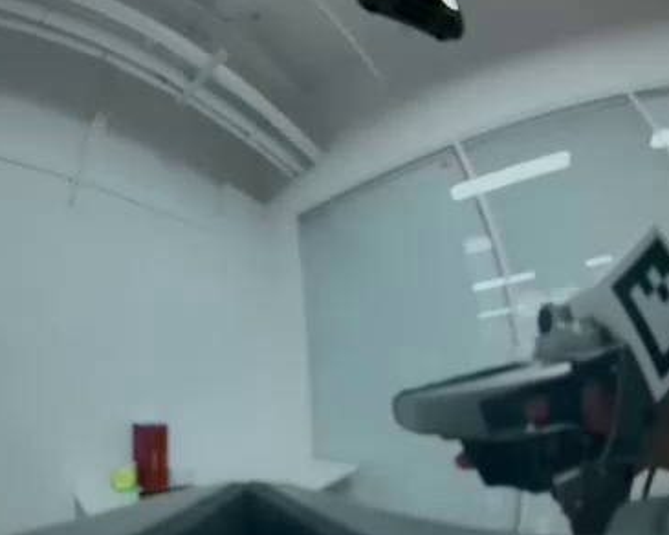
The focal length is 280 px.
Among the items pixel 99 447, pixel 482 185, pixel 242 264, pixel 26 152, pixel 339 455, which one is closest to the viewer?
pixel 99 447

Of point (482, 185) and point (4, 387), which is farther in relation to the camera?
point (482, 185)

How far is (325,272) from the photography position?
1779mm

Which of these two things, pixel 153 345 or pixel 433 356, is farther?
pixel 433 356

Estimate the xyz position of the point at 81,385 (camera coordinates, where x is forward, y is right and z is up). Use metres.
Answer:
(0.686, -0.942, -0.407)

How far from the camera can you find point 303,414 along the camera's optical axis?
1468 mm

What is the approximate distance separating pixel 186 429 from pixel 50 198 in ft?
4.15

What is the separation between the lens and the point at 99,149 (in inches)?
44.13

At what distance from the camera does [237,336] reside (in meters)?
1.51

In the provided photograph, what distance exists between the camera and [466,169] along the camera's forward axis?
5.095ft

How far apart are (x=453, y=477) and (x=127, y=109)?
8.716ft

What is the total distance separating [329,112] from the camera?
7.504 feet

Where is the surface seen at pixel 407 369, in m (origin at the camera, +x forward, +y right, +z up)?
(1.342, 0.379, -0.479)

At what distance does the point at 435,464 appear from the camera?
1.09m

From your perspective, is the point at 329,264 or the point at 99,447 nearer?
the point at 99,447

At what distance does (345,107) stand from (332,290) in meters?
1.50

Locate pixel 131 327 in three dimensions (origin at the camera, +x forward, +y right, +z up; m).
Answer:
(0.970, -0.877, -0.224)

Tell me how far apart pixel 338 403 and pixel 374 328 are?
1.499 ft

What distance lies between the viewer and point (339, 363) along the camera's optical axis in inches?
59.43

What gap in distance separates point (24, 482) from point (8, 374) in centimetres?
40.9

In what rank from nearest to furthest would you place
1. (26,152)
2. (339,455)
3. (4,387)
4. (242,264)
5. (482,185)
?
(4,387), (26,152), (339,455), (482,185), (242,264)

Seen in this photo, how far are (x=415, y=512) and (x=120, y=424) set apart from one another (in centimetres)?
142.4

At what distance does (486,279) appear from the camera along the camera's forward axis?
1333 mm
